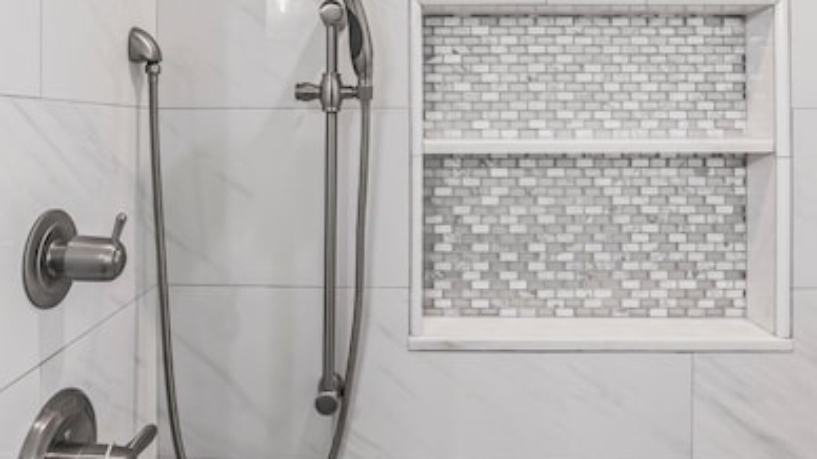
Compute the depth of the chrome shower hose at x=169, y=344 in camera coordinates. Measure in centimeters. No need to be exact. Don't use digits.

One hundred thirty-nine centimetres.

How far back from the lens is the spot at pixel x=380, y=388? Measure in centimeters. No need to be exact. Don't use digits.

One hundred forty-five centimetres.

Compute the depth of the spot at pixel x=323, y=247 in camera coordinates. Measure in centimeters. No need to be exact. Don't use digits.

One hundred forty-five centimetres.

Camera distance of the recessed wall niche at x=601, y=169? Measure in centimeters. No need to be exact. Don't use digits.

One hundred fifty-three centimetres.

